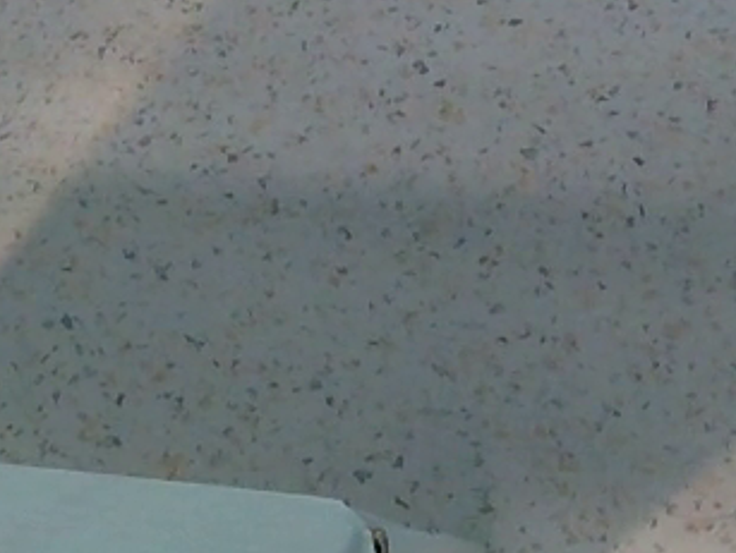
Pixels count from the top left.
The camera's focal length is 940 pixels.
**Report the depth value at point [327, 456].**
I'd say 24 centimetres.

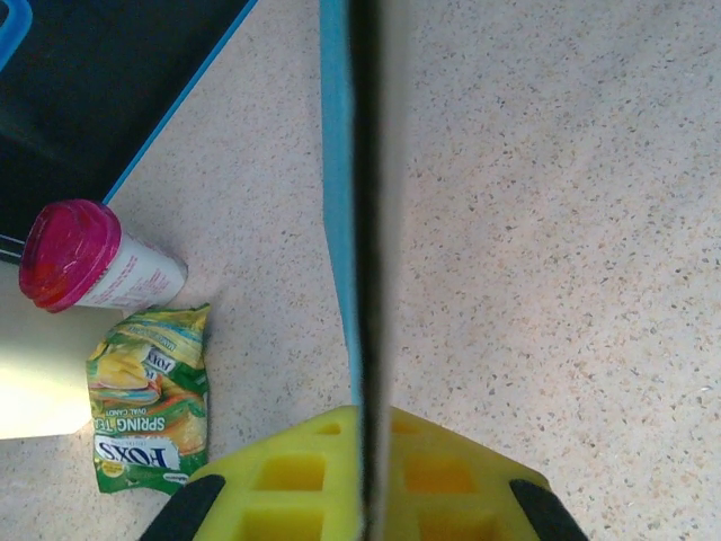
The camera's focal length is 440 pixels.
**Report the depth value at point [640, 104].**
I'd say 29 centimetres.

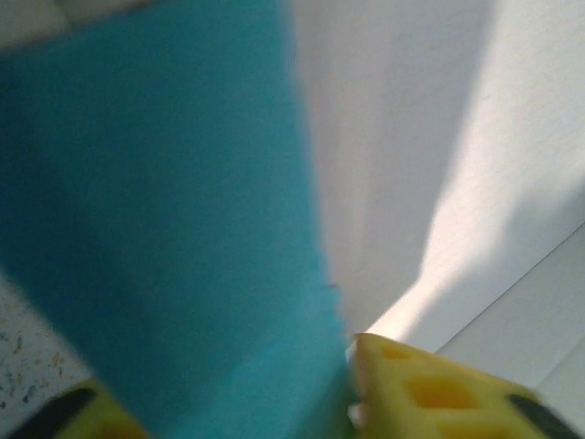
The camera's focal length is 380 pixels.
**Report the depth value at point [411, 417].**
I'd say 6 centimetres.

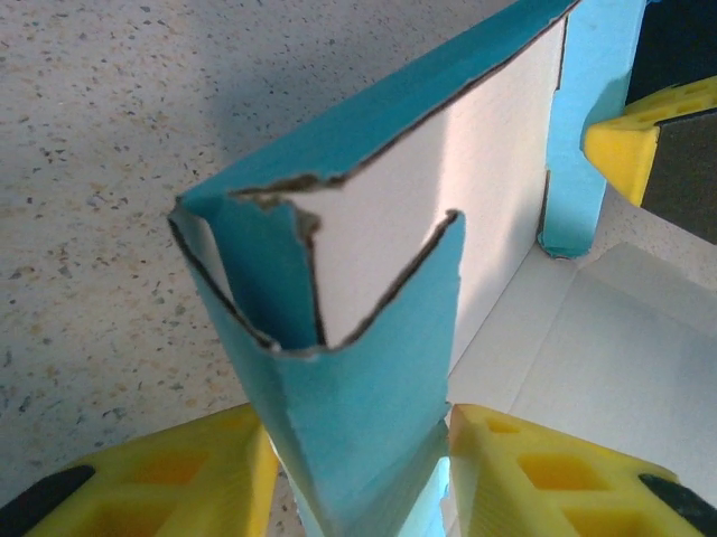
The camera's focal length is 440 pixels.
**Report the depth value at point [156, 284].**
I'd say 15 centimetres.

